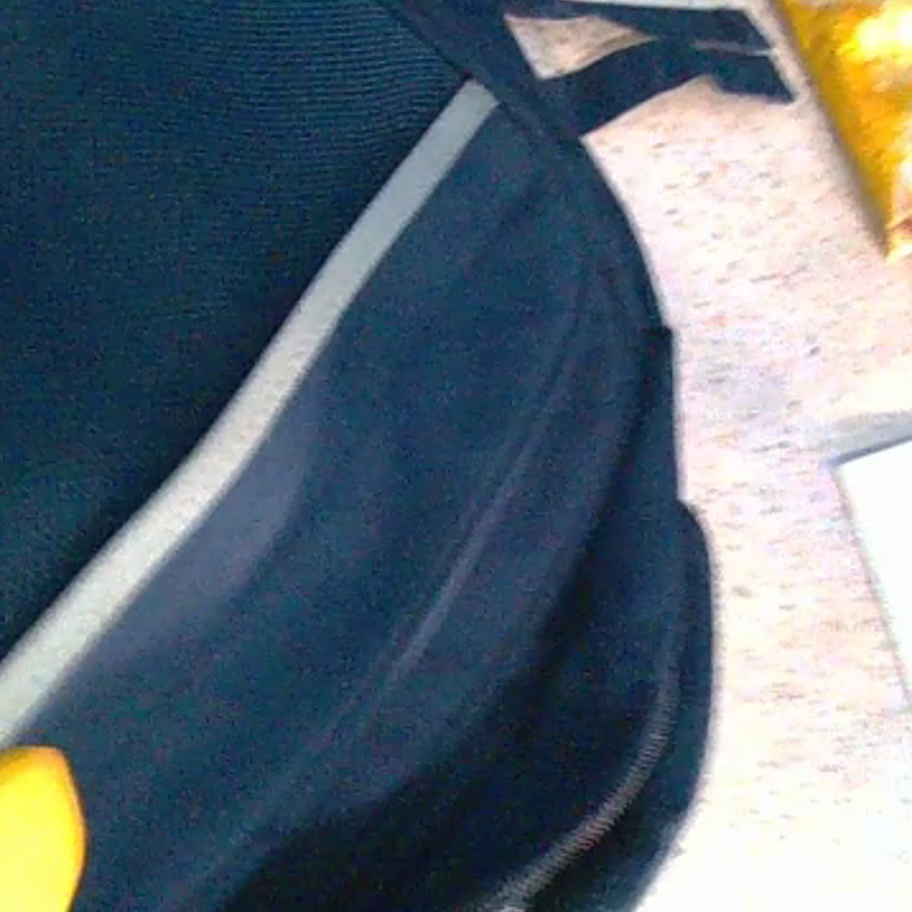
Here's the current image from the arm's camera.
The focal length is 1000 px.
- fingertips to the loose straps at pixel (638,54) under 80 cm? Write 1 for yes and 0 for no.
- 1
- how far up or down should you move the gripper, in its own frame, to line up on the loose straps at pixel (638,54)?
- up 3.6 cm
